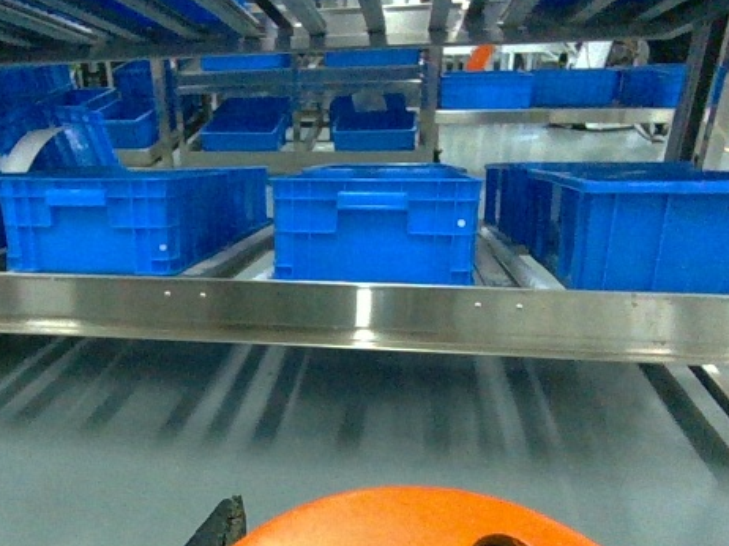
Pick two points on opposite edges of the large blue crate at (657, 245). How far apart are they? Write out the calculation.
True size ≈ 15.9 cm
Edge pixels: (657, 179), (657, 291)
Size in pixels = 291 - 179 = 112 px
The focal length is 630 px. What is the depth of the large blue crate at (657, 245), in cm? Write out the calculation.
Distance from the camera = focal length · true size / size in pixels = 630 · 15.9 / 112 = 89.4 cm
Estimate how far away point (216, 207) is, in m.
1.356
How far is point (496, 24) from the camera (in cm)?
156.5
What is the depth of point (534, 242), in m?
1.301
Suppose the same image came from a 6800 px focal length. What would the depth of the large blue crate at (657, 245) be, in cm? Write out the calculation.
Distance from the camera = focal length · true size / size in pixels = 6800 · 15.9 / 112 = 965.4 cm
